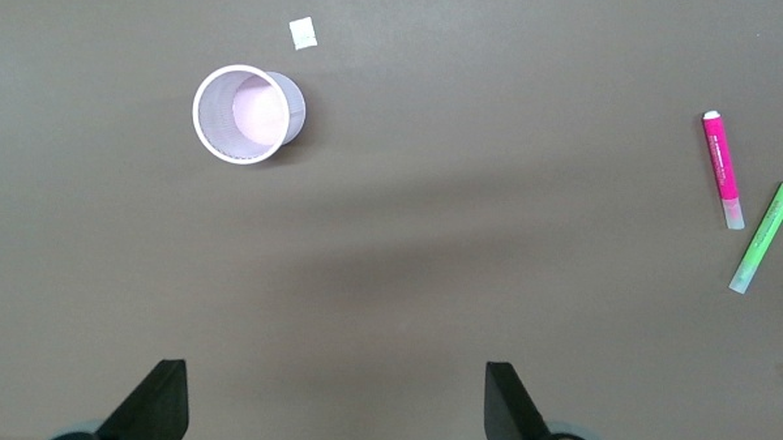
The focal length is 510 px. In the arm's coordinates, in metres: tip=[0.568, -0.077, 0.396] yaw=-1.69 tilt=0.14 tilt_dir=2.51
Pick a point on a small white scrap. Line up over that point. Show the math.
Small white scrap: pixel (303, 31)
Where the gripper would land: (385, 161)
Gap right in the image: about -0.086 m
Gap up in the image: about 0.141 m
Image right, in the arm's axes = (cos(yaw), sin(yaw)) = (cos(-1.69), sin(-1.69)) = (-0.119, -0.993)
Image up, in the arm's axes = (-sin(yaw), cos(yaw)) = (0.993, -0.119)
Move = gap right * image right + gap up * image up = -0.086 * (-0.119, -0.993) + 0.141 * (0.993, -0.119) = (0.150, 0.069) m
Target = tip + move = (0.568, -0.077) + (0.150, 0.069) = (0.718, -0.008) m
Length of the move = sqrt(0.150^2 + 0.069^2) = 0.165 m
Already lined up (within 0.02 m)? 0.165 >= 0.02, so no
